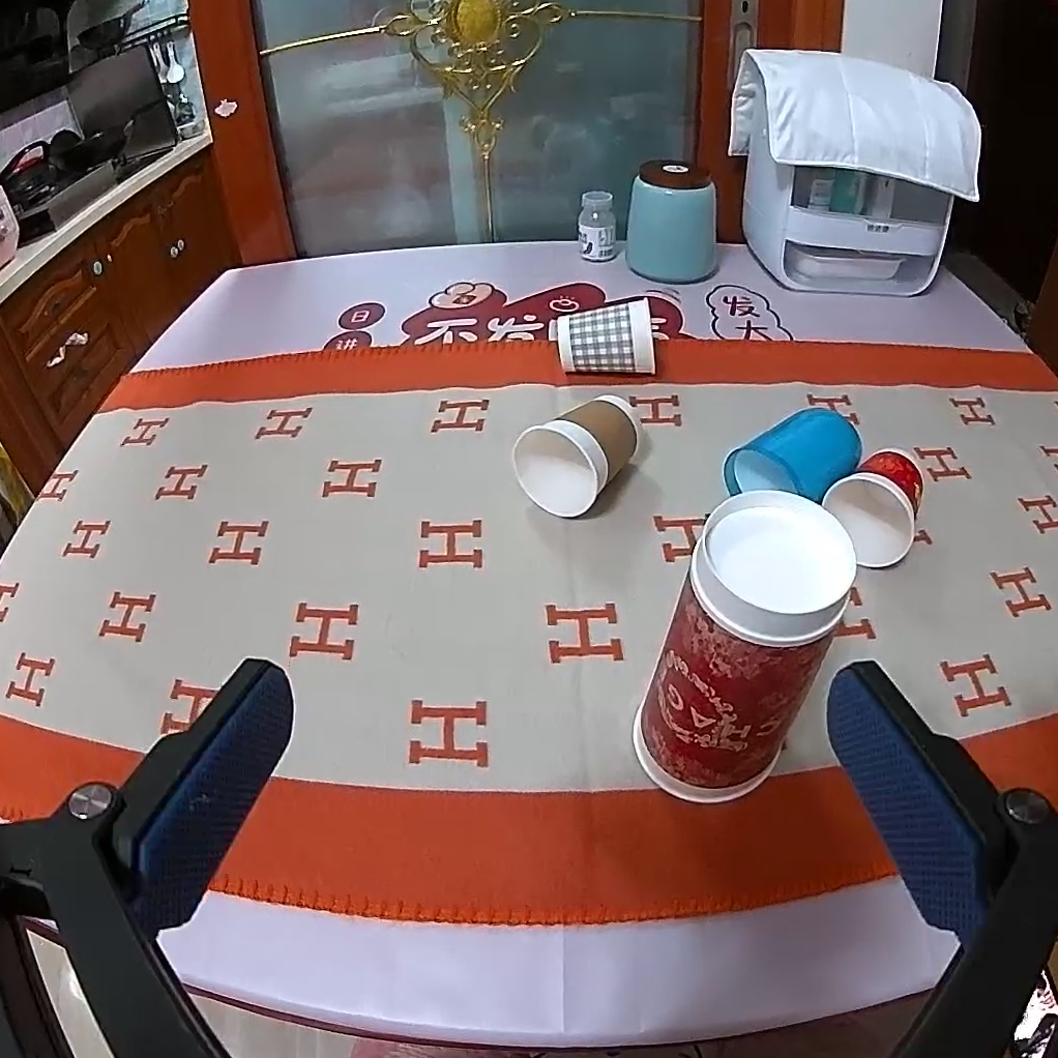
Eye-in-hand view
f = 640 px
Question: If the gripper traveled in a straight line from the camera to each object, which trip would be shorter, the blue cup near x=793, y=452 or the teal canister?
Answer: the blue cup

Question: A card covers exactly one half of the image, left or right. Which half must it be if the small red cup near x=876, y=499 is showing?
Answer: left

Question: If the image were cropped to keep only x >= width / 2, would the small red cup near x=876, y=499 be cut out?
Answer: no

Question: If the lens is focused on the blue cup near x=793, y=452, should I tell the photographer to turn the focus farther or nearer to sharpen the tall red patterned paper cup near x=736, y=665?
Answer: nearer

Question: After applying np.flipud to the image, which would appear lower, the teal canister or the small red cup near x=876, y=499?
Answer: the teal canister

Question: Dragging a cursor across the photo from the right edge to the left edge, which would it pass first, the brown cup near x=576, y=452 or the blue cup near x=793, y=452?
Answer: the blue cup

